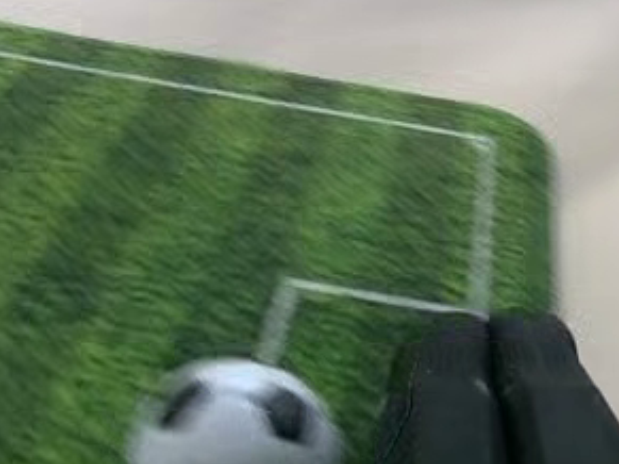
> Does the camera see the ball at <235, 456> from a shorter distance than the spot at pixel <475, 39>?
yes
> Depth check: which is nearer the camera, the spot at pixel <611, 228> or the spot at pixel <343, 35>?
the spot at pixel <611, 228>
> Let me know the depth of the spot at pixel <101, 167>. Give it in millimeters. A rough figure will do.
about 156 mm
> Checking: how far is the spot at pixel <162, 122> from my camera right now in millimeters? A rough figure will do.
about 167 mm
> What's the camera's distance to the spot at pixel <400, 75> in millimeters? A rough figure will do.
about 184 mm
